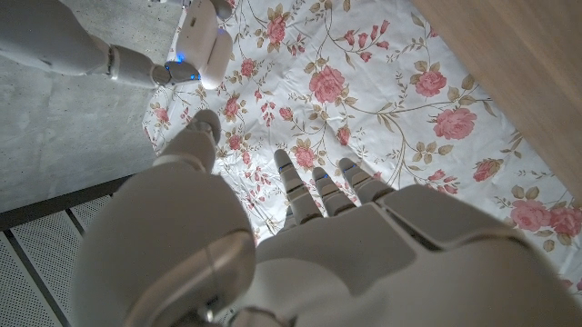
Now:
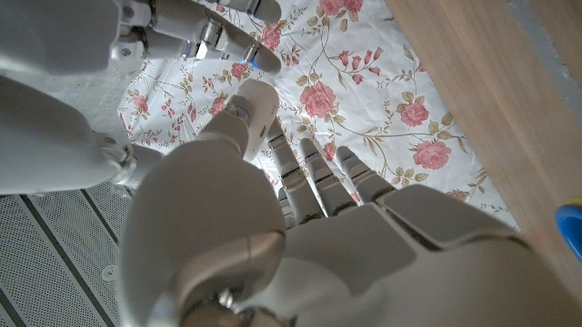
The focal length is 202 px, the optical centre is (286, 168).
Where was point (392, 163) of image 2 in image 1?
[411, 138]
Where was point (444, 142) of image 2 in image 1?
[467, 107]
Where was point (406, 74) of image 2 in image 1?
[416, 43]
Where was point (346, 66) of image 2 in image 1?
[352, 46]
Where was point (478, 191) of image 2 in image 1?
[514, 156]
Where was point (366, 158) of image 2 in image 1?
[383, 137]
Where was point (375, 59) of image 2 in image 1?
[381, 33]
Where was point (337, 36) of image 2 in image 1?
[341, 17]
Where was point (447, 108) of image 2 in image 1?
[467, 70]
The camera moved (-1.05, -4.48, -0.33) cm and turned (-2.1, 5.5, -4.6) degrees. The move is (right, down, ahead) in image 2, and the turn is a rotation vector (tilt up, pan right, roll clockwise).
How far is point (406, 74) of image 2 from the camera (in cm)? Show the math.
In image 1: (416, 43)
Lens distortion: small, but non-square pixels can throw off triangulation
Estimated depth ≈ 41.9 cm
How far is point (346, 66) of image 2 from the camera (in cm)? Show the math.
In image 1: (352, 46)
Lens distortion: small, but non-square pixels can throw off triangulation
Estimated depth ≈ 45.9 cm
